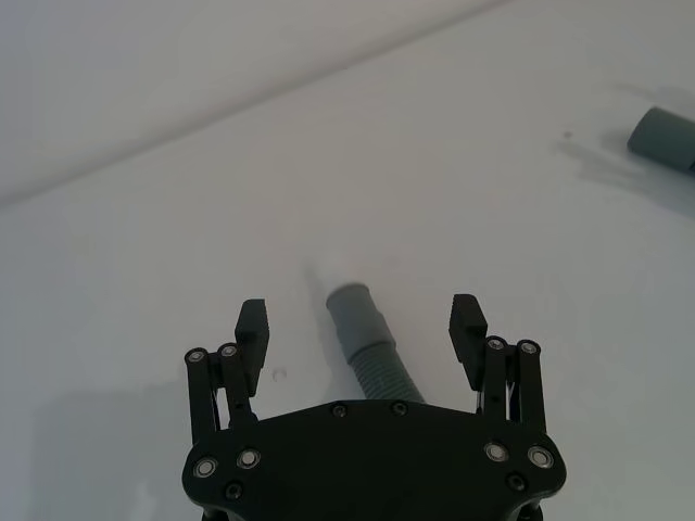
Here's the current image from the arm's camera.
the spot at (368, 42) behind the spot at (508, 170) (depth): 104 mm.
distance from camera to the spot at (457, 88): 359 mm.
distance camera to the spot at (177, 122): 375 mm.
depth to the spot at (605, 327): 244 mm.
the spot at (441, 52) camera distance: 389 mm.
